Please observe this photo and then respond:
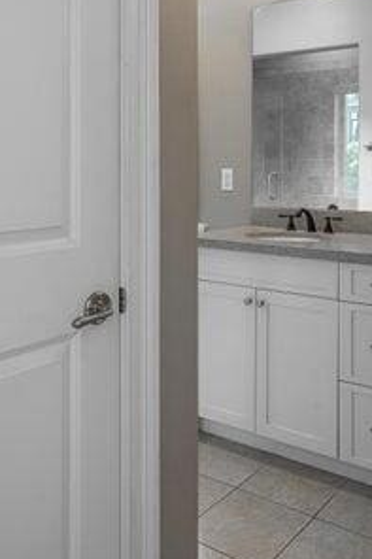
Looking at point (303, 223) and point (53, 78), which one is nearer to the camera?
point (53, 78)

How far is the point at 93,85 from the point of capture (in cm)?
128

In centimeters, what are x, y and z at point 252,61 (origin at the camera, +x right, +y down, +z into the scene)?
(34, -115, 307)

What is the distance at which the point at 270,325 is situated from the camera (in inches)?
99.6

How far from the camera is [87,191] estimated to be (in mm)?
1316

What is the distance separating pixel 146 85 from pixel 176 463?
3.01 ft

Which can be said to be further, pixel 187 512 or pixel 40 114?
pixel 187 512

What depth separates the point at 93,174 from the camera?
1320 millimetres

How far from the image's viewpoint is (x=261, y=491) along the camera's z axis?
2468 millimetres

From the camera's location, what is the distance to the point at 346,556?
2078 mm

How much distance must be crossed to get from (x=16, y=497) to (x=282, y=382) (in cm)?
143

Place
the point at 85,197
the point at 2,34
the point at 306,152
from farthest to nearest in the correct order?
the point at 306,152 > the point at 85,197 > the point at 2,34

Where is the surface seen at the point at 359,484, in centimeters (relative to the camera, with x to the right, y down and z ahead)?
(67, 76, 247)

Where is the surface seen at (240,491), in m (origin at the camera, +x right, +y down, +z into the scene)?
(0.22, 0.77, 2.48)

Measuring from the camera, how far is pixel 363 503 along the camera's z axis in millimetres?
2350

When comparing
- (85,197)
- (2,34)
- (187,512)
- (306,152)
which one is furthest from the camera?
(306,152)

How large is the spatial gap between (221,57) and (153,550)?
246 centimetres

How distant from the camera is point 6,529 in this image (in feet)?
4.22

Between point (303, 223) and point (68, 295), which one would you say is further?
point (303, 223)

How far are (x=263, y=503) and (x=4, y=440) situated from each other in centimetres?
138

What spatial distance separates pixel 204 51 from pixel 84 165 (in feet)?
7.37

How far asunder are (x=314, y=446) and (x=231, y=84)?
6.06ft

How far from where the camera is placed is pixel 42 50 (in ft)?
3.86
